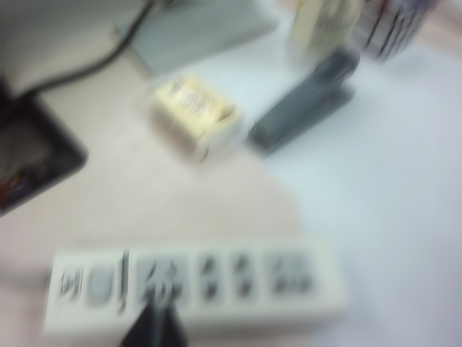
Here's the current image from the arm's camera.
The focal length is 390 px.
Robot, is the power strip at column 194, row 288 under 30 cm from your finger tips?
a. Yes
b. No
a
